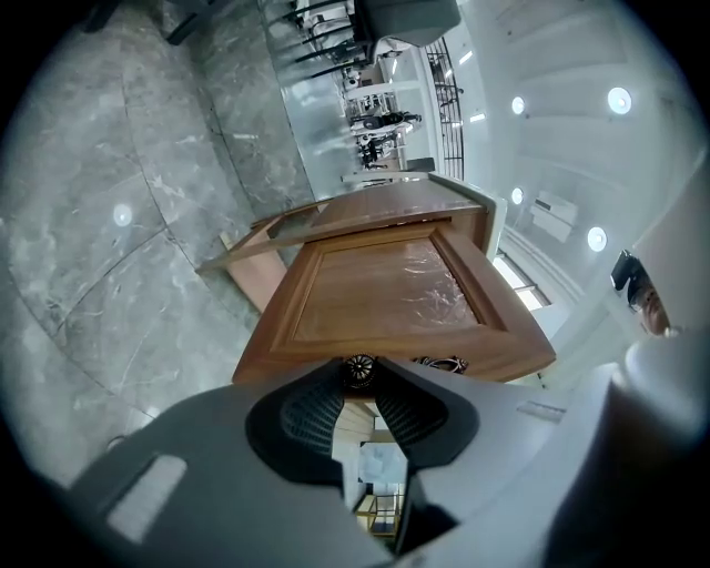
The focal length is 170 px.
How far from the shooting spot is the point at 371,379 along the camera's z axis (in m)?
0.104

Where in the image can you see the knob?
[358, 369]
